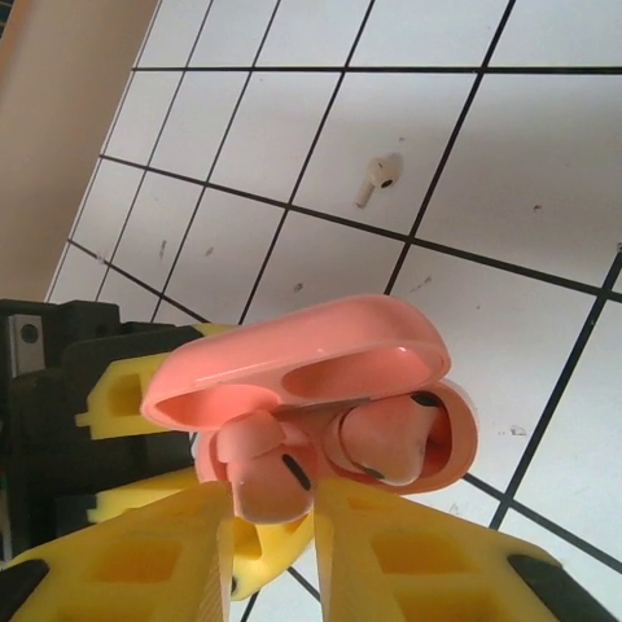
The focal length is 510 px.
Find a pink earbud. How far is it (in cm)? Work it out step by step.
Pixel: (375, 439)
Opposite edges: (365, 473), (394, 396)
Apparent span = sqrt((394 - 365)^2 + (473 - 396)^2) = 82 px
Physical span: about 1.8 cm
Depth = focal length * physical span / apparent span = 510 * 1.8 / 82 = 11.2 cm
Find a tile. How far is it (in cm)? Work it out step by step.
Pixel: (556, 154)
Opposite edges: (510, 262), (589, 77)
Apparent span = sqrt((589 - 510)^2 + (262 - 77)^2) = 201 px
Physical span: about 9.4 cm
Depth = focal length * physical span / apparent span = 510 * 9.4 / 201 = 23.9 cm
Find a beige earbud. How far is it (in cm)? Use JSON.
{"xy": [384, 169], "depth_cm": 30.1}
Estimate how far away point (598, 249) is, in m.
0.224
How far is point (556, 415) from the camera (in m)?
0.222
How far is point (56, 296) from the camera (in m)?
0.566
